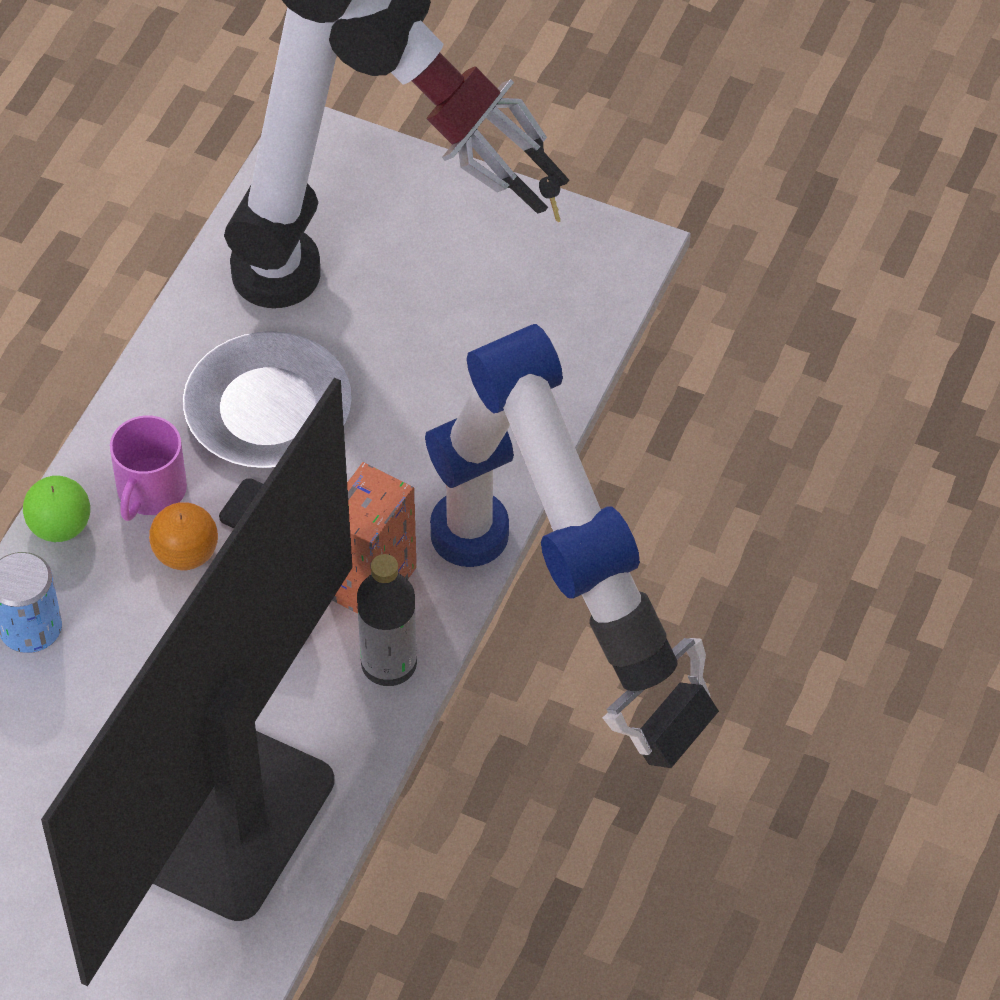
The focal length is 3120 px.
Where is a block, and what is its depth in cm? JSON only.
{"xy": [677, 723], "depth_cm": 329.0}
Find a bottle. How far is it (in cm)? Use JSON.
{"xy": [387, 624], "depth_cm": 350.3}
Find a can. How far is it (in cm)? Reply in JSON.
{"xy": [28, 603], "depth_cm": 355.0}
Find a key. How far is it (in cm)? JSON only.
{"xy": [551, 192], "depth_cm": 360.3}
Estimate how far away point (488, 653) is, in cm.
466.1
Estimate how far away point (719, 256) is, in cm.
508.7
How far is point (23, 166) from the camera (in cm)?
518.6
